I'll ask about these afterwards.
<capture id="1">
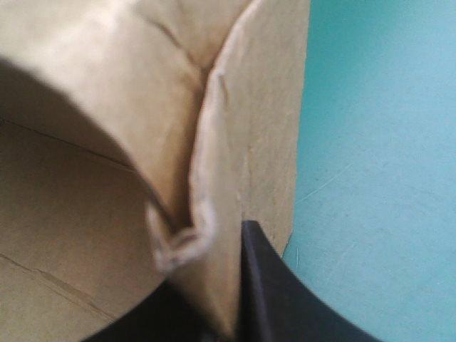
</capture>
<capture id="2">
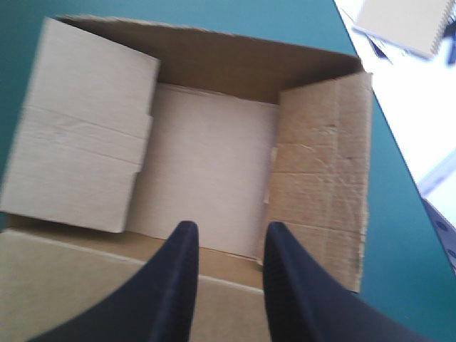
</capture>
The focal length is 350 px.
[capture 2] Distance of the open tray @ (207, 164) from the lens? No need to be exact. approximately 40 cm
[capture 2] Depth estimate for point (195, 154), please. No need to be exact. approximately 41 cm
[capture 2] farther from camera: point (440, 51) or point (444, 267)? point (440, 51)
